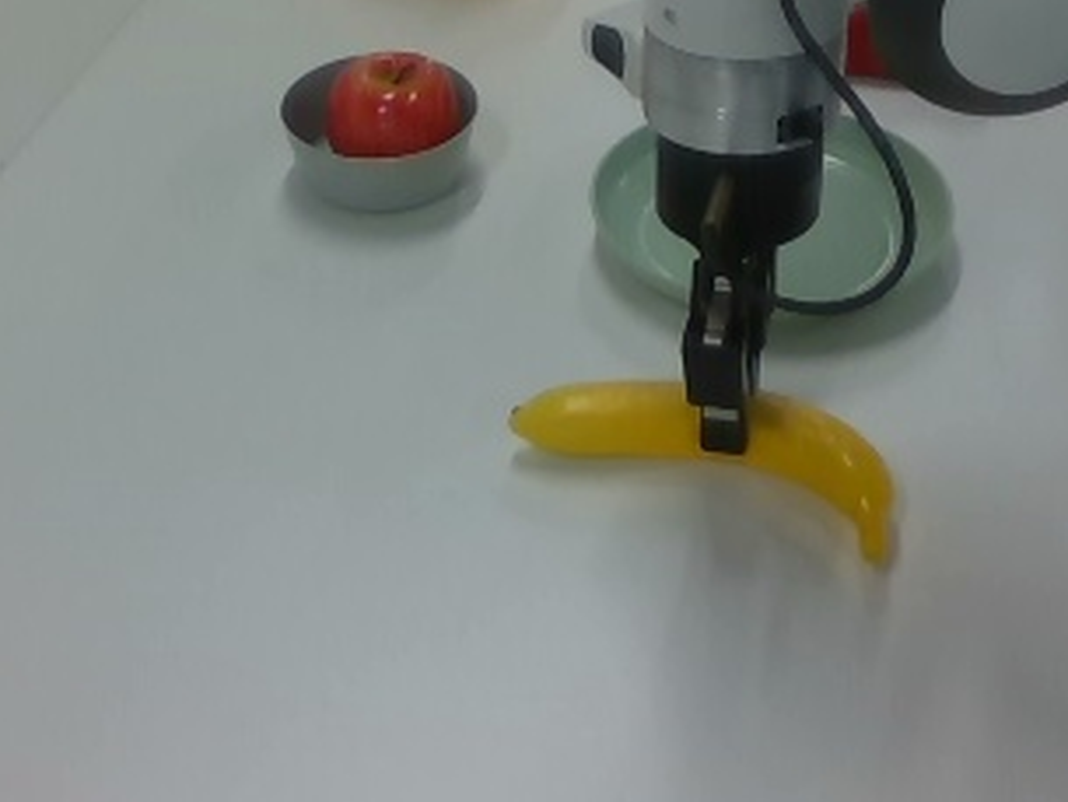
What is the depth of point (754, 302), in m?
0.99
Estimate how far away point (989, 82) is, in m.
0.80
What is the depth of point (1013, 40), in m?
0.79
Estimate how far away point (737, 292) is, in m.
0.96
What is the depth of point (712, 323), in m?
0.96
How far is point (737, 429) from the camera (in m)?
1.03
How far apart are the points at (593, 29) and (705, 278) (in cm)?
12.8
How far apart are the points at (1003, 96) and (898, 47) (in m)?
0.04
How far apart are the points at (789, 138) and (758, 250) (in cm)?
6.1
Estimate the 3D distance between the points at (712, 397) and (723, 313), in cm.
5.1
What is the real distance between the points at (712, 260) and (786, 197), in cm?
4.4
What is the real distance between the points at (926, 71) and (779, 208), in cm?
14.2
